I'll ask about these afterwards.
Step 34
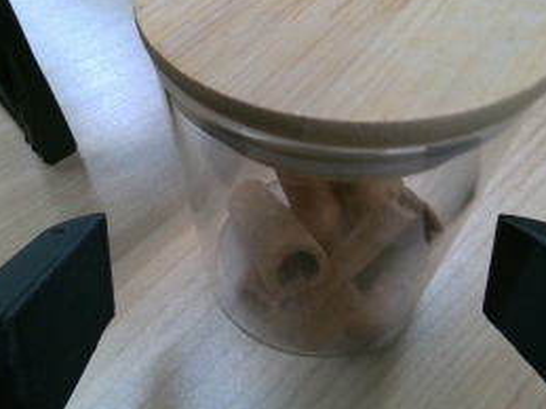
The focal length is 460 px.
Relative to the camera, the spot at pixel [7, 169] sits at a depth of 19 cm.
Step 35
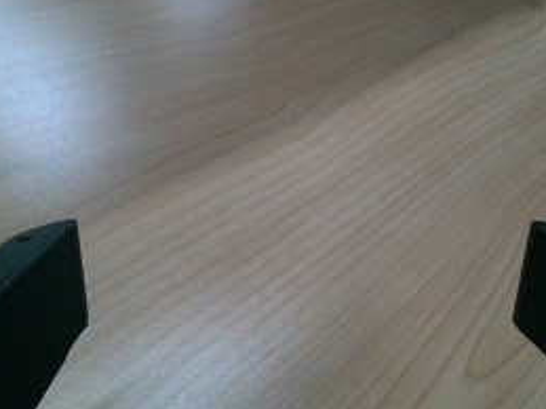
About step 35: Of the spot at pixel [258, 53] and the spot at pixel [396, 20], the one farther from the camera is the spot at pixel [396, 20].
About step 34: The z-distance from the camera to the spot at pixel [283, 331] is 13 cm.
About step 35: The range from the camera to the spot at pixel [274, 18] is 28 cm.
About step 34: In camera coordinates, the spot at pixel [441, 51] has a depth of 7 cm.
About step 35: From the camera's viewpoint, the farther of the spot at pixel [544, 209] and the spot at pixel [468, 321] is the spot at pixel [544, 209].
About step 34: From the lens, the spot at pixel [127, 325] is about 15 cm away.
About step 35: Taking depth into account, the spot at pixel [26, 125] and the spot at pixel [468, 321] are 19 cm apart.
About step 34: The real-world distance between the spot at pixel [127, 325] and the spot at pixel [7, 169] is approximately 9 cm.
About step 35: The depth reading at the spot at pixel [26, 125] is 19 cm.
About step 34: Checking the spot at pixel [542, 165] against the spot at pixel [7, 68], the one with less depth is the spot at pixel [7, 68].
